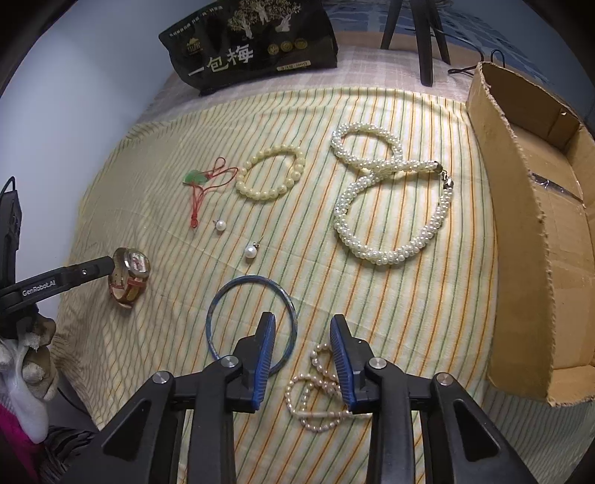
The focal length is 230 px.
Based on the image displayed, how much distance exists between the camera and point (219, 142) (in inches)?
8.33

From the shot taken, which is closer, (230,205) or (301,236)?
(301,236)

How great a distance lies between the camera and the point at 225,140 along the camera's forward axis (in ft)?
0.689

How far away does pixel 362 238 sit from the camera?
5.61 inches

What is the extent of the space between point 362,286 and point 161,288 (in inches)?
6.49

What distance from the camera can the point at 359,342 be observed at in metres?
0.092

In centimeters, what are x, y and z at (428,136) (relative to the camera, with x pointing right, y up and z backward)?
(11.0, 10.4, -15.2)

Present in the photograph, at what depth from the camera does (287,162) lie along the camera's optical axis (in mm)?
180

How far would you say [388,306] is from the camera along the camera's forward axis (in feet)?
0.414

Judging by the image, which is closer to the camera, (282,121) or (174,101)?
(282,121)

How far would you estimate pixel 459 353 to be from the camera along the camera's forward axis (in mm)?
104

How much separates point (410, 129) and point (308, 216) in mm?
122

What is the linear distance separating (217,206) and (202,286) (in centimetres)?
6.9

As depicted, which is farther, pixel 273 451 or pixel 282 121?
pixel 282 121

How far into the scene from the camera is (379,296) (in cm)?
12.9

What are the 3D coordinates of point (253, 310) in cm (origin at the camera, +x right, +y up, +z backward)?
(-3.0, -3.4, -14.7)

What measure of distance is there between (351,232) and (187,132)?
0.820ft

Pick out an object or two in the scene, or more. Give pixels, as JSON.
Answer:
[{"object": "small pearl strand", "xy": [316, 398]}, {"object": "cream bead bracelet", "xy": [272, 173]}, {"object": "thick pearl necklace", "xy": [391, 201]}, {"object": "black printed box", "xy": [249, 41]}, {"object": "open cardboard box", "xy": [539, 231]}, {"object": "blue bangle", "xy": [223, 302]}]
